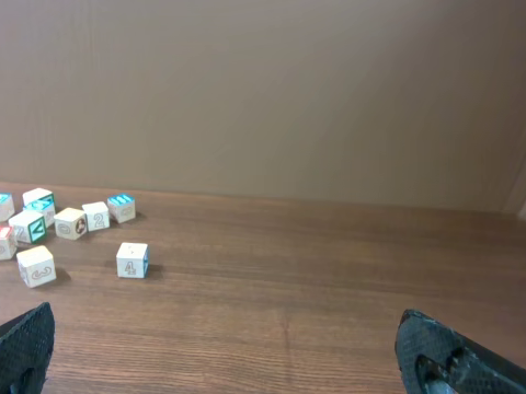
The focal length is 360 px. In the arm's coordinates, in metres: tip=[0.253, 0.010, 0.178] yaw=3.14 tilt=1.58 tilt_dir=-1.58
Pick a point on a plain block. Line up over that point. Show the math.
Plain block: pixel (95, 209)
Spot straight below the gripper: below the picture
Gap right in the picture ≈ -0.172 m
Gap up in the picture ≈ 0.373 m
Picture right, in the arm's axes = (cos(yaw), sin(yaw)) = (cos(3.14), sin(3.14)) = (-1.000, 0.002)
Picture up, in the arm's axes = (-sin(yaw), cos(yaw)) = (-0.002, -1.000)
Move = gap right * picture right + gap up * picture up = -0.172 * (-1.000, 0.002) + 0.373 * (-0.002, -1.000) = (0.171, -0.373) m
Goal = tip + move = (0.253, 0.010) + (0.171, -0.373) = (0.424, -0.363) m
Distance to move = sqrt(0.171^2 + (-0.373)^2) = 0.410 m
Lined up before moving (within 0.02 m)? 0.410 >= 0.02, so no
